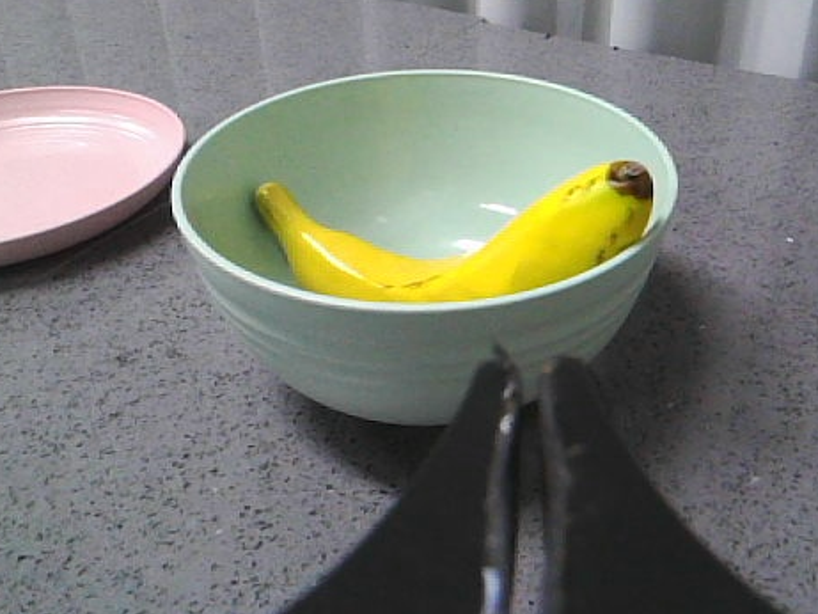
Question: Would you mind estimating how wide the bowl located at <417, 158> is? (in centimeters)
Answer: 15.7

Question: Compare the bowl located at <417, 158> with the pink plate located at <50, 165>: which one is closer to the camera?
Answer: bowl

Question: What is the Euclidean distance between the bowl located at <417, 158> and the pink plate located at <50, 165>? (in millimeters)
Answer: 246

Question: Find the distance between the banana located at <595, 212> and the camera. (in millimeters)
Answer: 295

